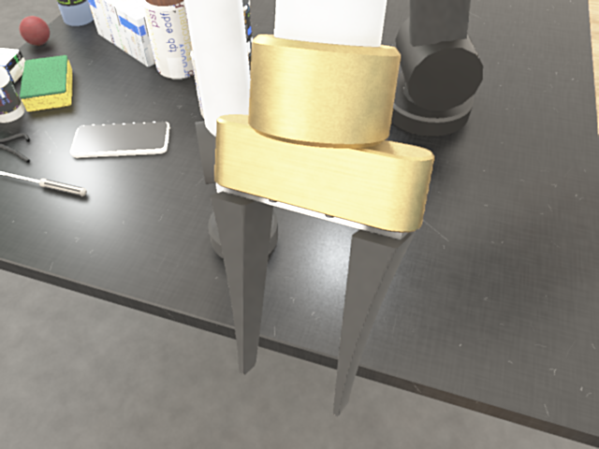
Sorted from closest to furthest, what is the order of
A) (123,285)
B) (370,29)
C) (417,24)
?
(370,29) → (123,285) → (417,24)

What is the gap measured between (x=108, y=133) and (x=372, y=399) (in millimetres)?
886

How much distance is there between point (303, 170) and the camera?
0.26 m

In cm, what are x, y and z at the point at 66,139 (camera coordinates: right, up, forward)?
(-36.2, 13.2, 81.6)

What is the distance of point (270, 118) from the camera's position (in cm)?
24.1

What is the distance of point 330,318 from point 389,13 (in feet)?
2.39

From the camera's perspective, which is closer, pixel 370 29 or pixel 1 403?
pixel 370 29

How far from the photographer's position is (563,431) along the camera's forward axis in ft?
1.77

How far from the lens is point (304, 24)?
0.23 meters

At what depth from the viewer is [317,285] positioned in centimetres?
64.1

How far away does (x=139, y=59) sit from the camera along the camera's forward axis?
3.127 ft

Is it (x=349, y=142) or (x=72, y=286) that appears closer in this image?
(x=349, y=142)

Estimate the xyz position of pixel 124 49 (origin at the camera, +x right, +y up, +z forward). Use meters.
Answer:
(-0.324, 0.326, 0.974)

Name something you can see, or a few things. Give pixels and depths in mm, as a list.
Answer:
- sponge (46, 83): 861 mm
- ball (34, 30): 956 mm

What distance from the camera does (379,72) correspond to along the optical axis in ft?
0.77

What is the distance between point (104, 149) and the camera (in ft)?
2.59

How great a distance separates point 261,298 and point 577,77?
33.39 inches

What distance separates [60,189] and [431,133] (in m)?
0.55
